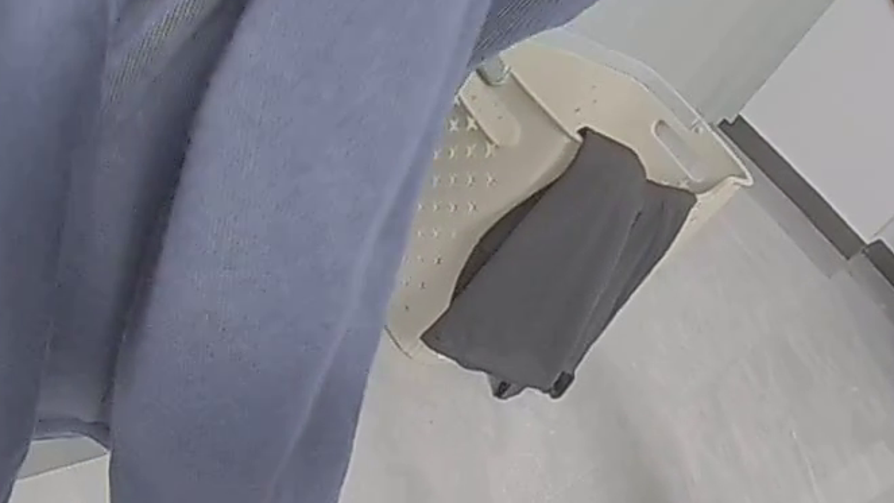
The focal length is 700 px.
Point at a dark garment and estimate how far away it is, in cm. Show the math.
Position in the image: (564, 255)
Opposite edges: (481, 371), (637, 158)
Size in pixels = √((637 − 481)² + (371 − 158)²) = 264 px
Real size ≈ 25.8 cm
Depth = focal length × real size / size in pixels = 700 × 25.8 / 264 = 68.4 cm
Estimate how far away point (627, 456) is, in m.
0.918
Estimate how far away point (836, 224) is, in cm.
230.2
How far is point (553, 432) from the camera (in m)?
0.870
